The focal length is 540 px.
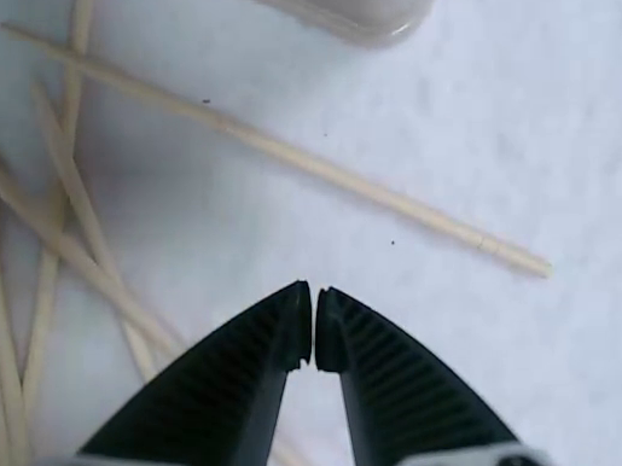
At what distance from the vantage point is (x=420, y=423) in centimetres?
8.8

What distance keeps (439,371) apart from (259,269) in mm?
95

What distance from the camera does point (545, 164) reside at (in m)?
0.172

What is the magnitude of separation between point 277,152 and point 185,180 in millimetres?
32

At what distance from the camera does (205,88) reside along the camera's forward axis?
0.183 meters

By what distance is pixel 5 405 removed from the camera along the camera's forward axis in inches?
7.81

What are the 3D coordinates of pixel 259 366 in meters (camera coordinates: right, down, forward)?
(-0.010, 0.025, 0.104)

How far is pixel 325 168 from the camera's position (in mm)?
180

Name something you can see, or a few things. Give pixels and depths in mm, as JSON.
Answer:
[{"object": "single chopstick", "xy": [277, 150], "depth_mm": 181}]

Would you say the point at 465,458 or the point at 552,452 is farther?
the point at 552,452

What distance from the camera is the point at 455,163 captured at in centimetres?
17.6

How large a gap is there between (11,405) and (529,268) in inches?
7.24

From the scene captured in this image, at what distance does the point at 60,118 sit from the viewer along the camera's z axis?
18.9cm

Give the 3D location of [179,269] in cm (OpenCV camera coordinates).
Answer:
(-4.5, 1.3, 18.9)

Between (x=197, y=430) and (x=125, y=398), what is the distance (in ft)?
0.390

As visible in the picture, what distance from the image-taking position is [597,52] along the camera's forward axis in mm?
168
